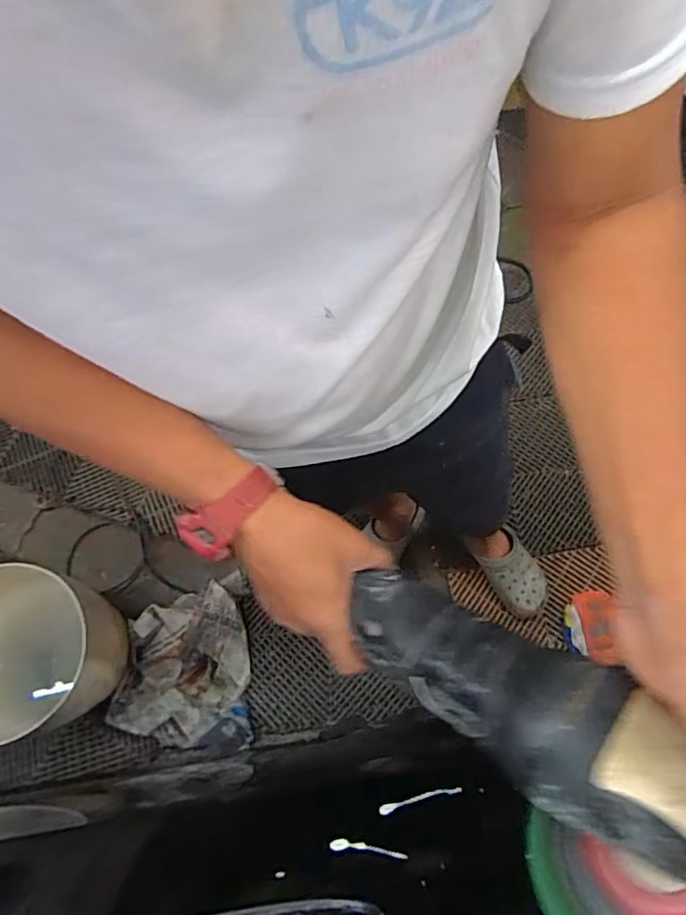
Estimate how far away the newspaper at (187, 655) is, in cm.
126.4
